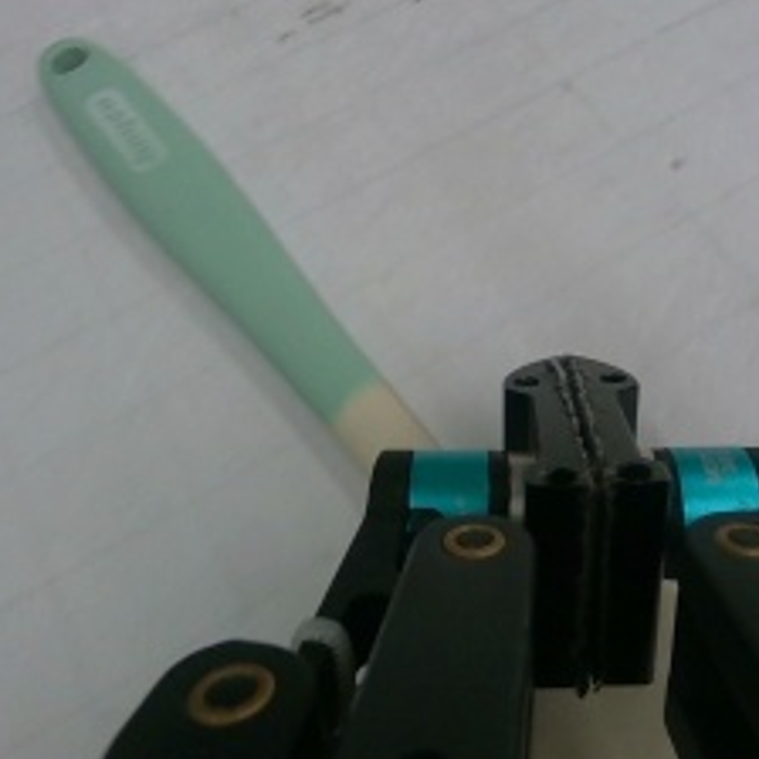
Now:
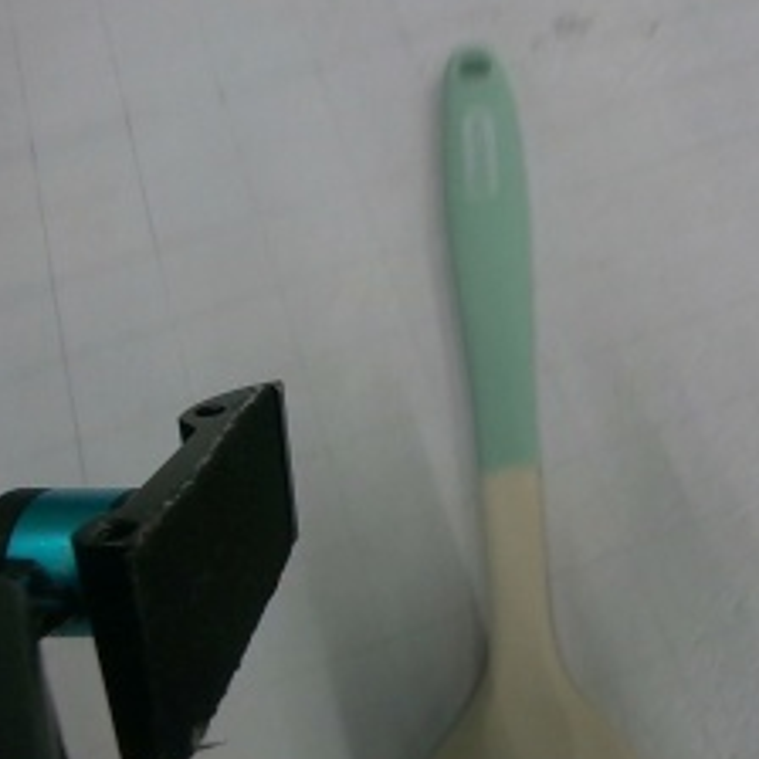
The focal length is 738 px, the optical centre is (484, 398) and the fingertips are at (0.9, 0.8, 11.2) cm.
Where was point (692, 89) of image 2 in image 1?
[473, 55]
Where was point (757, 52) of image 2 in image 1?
[541, 4]
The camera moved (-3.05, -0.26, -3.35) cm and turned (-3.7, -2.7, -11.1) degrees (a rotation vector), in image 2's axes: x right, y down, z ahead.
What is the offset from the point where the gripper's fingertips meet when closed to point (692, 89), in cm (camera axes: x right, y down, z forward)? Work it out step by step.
In image 1: (473, 55)
Lens distortion: small
Corrected for the turn = (473, 55) rotated by (3.7, 2.7, 11.1) degrees = (581, 2)
Shift in x = 581 - 692 = -111 px
Pixels from centre = 581 - 484 = 97 px
Depth = (focal length * move right - pixels from centre * move ahead) / shift = (738 * (-3.05) - 97 * (-3.35)) / (-111) = (-2250.9 - (-324.95)) / (-111) = -1925.95 / (-111) = 17.4 cm
Right of the camera = (x - centre x) * depth / focal length = (692 - 484) * 17.4 / 738 = 4.9 cm
Down from the camera = (y - centre y) * depth / focal length = (89 - 398) * 17.4 / 738 = -7.3 cm
Offset = (right, down, depth) - fingertips = (4.9, -7.3, 17.4) - (0.9, 0.8, 11.2) = (4.0, -8.1, 6.2) cm
Between the fingers? no
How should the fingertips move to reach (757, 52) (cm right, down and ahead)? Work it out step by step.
In image 1: (541, 4)
Lens distortion: small
Corrected for the turn = (541, 4) rotated by (3.7, 2.7, 11.1) degrees = (662, -40)
Shift in x = 662 - 757 = -95 px
Pixels from centre = 662 - 484 = 178 px
Depth = (focal length * move right - pixels from centre * move ahead) / shift = (738 * (-3.05) - 178 * (-3.35)) / (-95) = (-2250.9 - (-596.3)) / (-95) = -1654.6 / (-95) = 17.4 cm
Right of the camera = (x - centre x) * depth / focal length = (757 - 484) * 17.4 / 738 = 6.4 cm
Down from the camera = (y - centre y) * depth / focal length = (52 - 398) * 17.4 / 738 = -8.2 cm
Offset = (right, down, depth) - fingertips = (6.4, -8.2, 17.4) - (0.9, 0.8, 11.2) = (5.5, -9.0, 6.2) cm
Between the fingers? no
